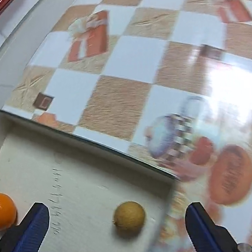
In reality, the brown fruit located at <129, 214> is 24mm wide.
